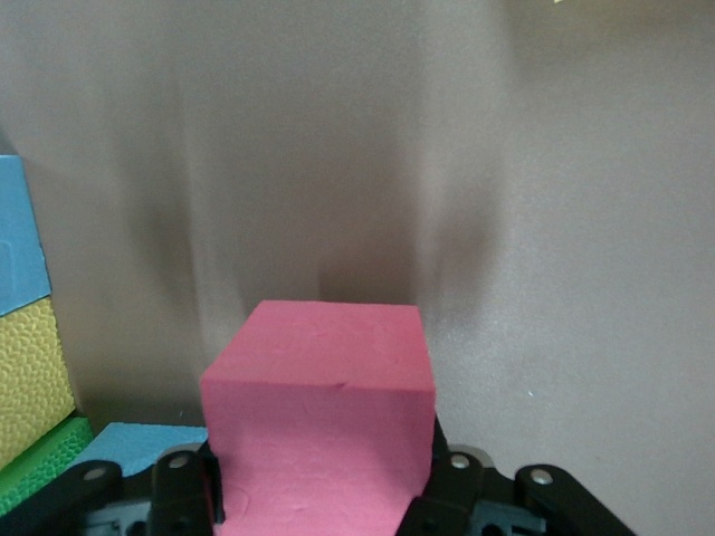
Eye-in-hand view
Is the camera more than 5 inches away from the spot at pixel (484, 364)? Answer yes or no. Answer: Yes
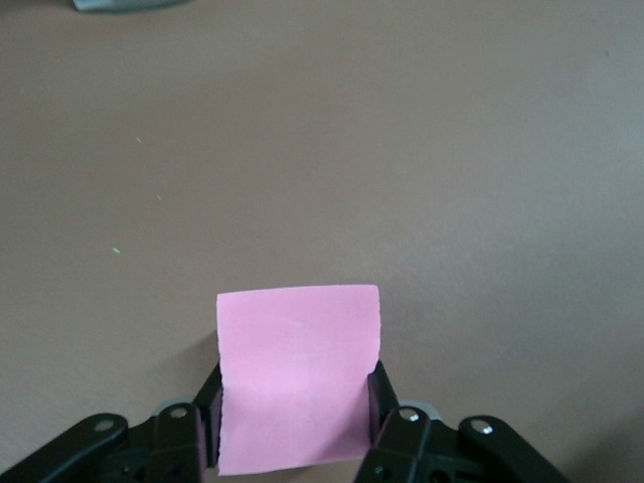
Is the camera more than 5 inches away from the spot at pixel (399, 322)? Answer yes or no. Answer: Yes
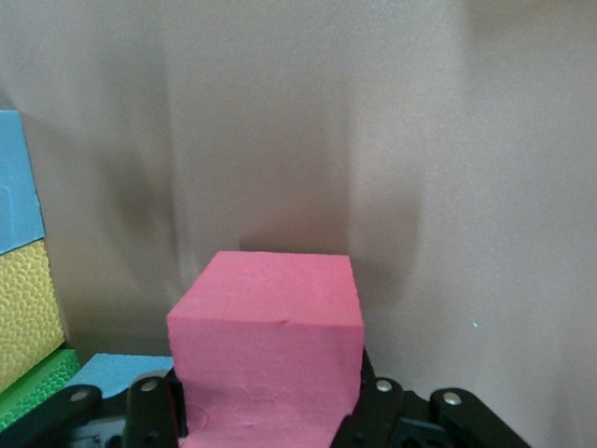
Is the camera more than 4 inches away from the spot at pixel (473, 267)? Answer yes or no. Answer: Yes
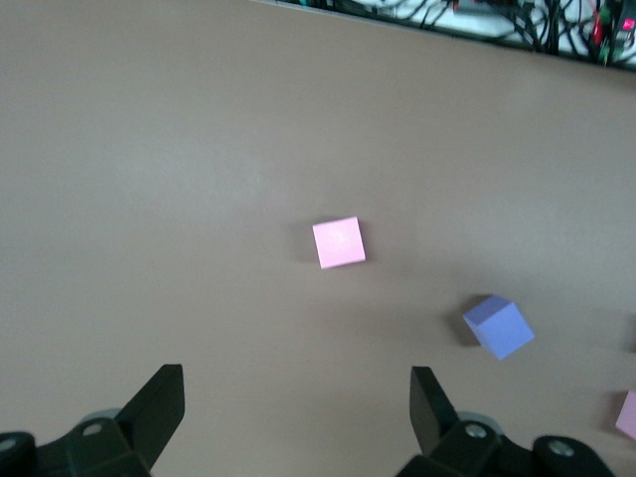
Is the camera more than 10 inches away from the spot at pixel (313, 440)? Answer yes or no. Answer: Yes
